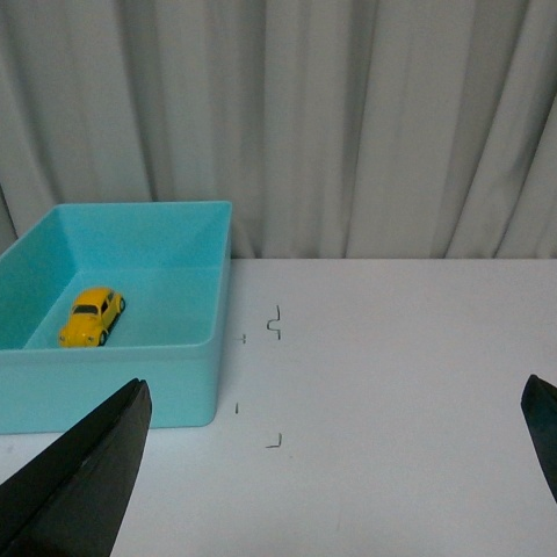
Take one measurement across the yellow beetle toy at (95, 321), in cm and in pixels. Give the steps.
True size: about 4.7 cm
Opposite edges: (71, 310), (111, 329)
Size in pixels = sqrt((111 - 71)^2 + (329 - 310)^2) = 44 px
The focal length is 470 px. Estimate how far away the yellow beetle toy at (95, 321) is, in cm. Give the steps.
Distance from the camera = focal length * true size / size in pixels = 470 * 4.7 / 44 = 50.2 cm
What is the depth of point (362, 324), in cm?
58.7
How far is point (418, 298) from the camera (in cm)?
65.2
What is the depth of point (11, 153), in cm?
54.0
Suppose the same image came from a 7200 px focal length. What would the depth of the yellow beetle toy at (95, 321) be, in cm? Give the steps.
Distance from the camera = focal length * true size / size in pixels = 7200 * 4.7 / 44 = 769.1 cm
